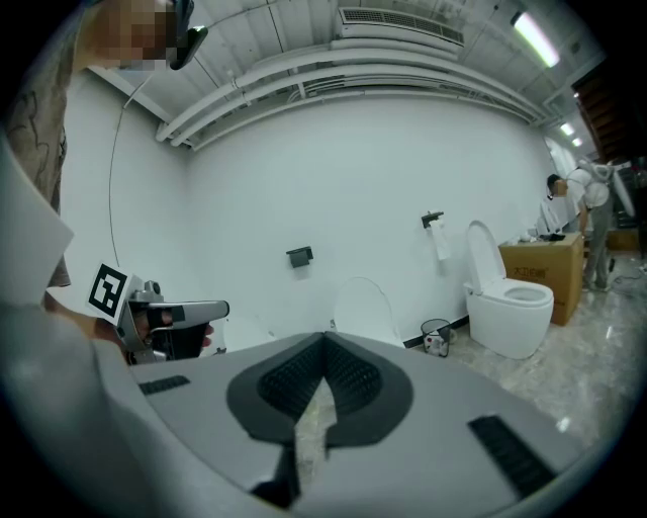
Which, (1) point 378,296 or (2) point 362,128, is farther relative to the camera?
(2) point 362,128

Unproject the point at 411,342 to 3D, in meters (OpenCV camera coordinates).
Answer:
(0.792, 0.752, 1.127)

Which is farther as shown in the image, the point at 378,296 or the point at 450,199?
the point at 450,199

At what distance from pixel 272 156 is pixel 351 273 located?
1.25 metres

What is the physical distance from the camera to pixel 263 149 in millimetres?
1216

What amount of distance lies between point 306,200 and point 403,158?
939 millimetres

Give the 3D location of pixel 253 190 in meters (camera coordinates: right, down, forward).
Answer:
(-0.615, -0.595, 1.229)

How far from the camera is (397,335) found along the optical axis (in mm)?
811

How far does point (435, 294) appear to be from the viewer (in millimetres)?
1106

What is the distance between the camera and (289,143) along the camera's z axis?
3.909 ft

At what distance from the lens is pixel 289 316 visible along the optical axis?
121.7 cm

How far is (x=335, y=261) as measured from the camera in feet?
3.86

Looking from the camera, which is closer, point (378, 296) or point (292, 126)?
point (378, 296)

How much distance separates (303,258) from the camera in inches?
43.24

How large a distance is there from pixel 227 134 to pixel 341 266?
6.138ft

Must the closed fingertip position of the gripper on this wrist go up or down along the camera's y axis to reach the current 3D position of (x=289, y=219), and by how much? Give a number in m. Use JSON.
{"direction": "up", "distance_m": 0.364}

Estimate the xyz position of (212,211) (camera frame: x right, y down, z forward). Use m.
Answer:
(-1.069, -0.444, 1.271)

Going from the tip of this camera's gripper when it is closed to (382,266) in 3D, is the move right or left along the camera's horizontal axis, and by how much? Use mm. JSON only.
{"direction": "right", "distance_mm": 481}

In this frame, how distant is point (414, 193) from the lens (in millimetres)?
1105

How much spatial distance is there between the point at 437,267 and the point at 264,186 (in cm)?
163.6

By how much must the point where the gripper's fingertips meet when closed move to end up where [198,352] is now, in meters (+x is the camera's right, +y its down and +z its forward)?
(-0.185, 0.096, 0.069)

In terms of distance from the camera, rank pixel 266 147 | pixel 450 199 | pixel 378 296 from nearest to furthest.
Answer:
pixel 378 296 < pixel 450 199 < pixel 266 147

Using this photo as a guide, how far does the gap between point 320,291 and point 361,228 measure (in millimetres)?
595

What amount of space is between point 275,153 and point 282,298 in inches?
51.33

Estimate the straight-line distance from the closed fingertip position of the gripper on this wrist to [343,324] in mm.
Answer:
851

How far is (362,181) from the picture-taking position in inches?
45.03

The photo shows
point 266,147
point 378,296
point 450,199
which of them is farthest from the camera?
point 266,147
